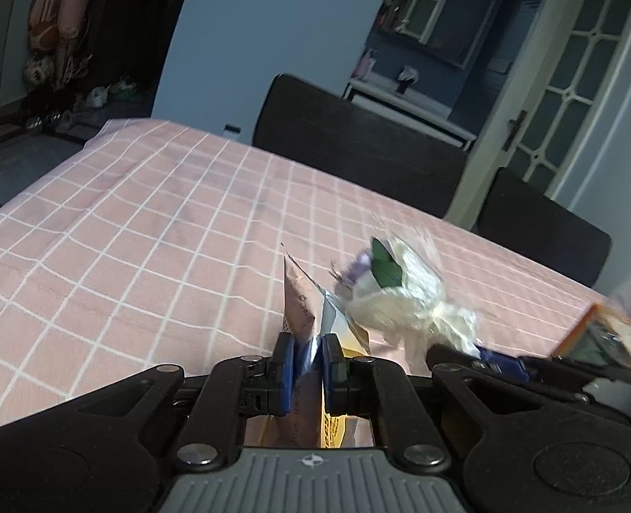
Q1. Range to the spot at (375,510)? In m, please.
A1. ~0.046 m

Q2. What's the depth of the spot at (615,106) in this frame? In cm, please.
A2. ~96.2 cm

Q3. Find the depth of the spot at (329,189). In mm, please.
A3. ~585 mm

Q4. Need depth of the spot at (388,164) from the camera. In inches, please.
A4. ~26.9 in

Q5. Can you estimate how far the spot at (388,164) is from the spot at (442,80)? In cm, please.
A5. ~191.1 cm

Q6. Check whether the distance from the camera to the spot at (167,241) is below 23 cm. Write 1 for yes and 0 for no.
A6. 0

